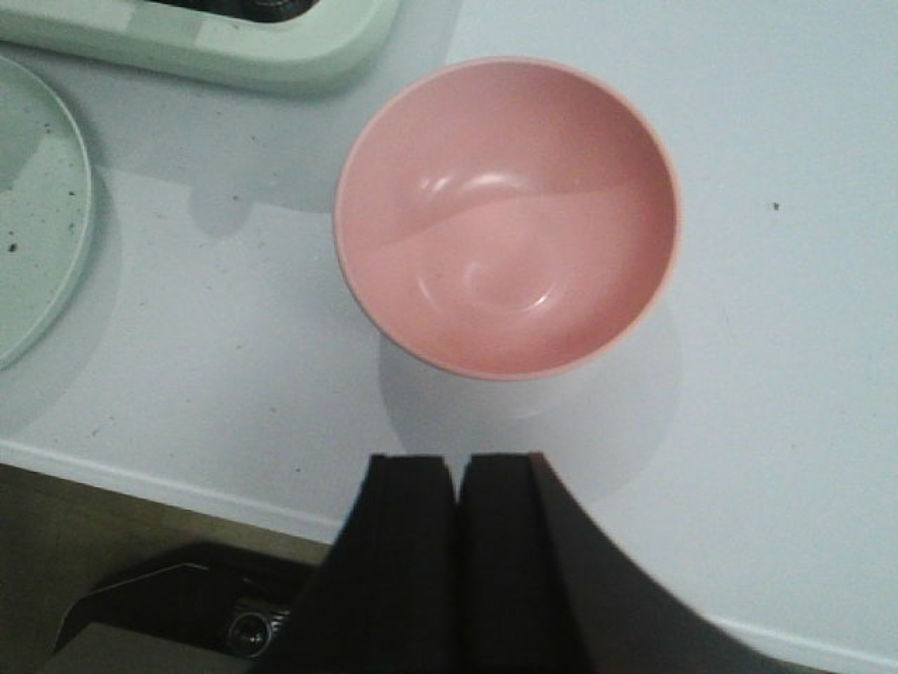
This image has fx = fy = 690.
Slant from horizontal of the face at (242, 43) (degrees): 5
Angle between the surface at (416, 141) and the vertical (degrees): 33
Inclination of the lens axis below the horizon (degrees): 76
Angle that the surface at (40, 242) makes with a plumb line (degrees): 90
